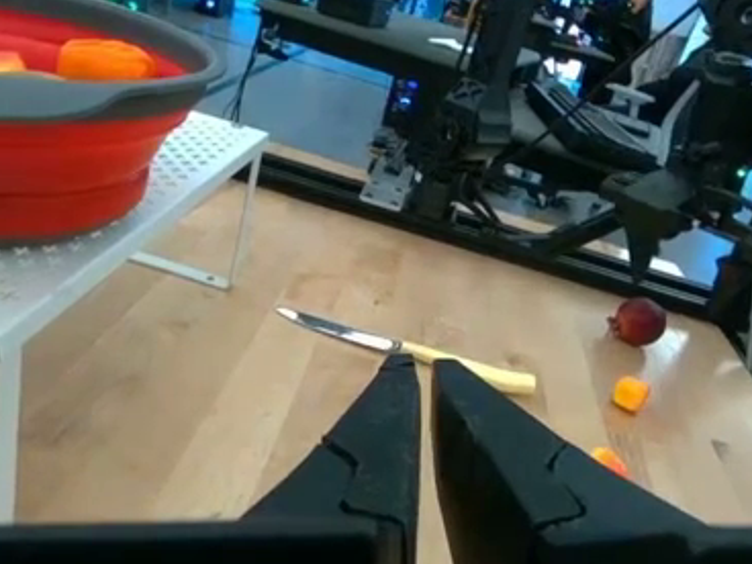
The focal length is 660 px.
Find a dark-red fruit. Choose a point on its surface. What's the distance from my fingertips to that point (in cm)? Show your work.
Where the fingertips would meet: at (420, 382), depth ≈ 11.0 cm
Dark-red fruit: at (636, 323), depth ≈ 64.5 cm
Ahead = object depth − fingertip depth = 64.5 − 11.0 = 53.5 cm
Right of the fingertips ≈ 26.2 cm
Down from the fingertips ≈ 3.7 cm
Distance = √(ahead² + right² + down²) = √(53.5² + 26.2² + 3.7²) = 59.7 cm
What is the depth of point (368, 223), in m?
0.766
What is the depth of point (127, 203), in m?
0.301
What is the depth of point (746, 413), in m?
0.591
